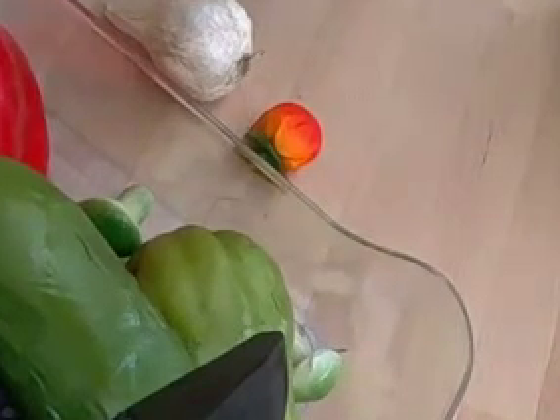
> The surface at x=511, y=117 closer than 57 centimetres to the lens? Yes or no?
yes
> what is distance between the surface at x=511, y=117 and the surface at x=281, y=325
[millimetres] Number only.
205
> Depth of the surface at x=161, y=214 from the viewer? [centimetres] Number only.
30.0
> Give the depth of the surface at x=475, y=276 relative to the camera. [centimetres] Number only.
33.8
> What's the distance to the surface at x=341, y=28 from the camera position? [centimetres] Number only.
35.1
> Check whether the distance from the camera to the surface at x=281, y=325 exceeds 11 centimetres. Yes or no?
yes
